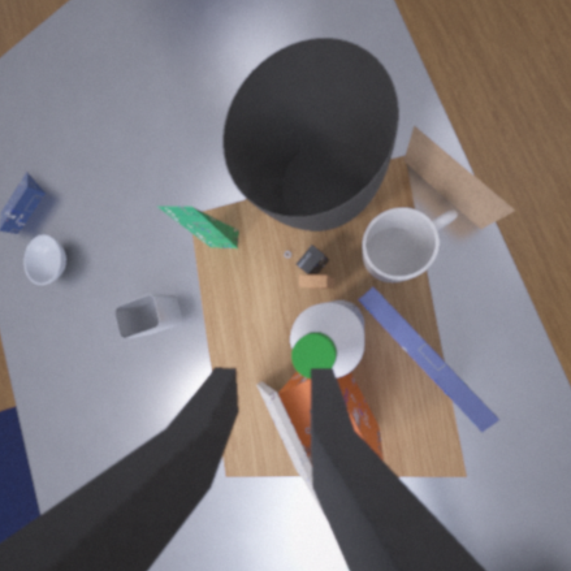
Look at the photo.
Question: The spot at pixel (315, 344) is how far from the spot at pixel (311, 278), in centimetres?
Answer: 13.3

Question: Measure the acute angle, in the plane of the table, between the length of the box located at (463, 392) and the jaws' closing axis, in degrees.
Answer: 47

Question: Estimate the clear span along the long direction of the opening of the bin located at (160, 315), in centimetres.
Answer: 7.6

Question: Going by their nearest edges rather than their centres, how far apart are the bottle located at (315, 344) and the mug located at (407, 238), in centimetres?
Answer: 4.8

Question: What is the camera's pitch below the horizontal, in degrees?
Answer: 72

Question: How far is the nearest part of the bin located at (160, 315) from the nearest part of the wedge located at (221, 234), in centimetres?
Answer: 10.3

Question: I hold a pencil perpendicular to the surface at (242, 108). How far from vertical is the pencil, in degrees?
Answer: 89

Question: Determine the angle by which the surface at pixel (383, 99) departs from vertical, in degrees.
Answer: 3

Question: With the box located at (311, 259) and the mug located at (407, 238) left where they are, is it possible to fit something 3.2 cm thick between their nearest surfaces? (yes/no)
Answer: yes

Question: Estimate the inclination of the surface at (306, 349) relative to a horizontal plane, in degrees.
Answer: 0

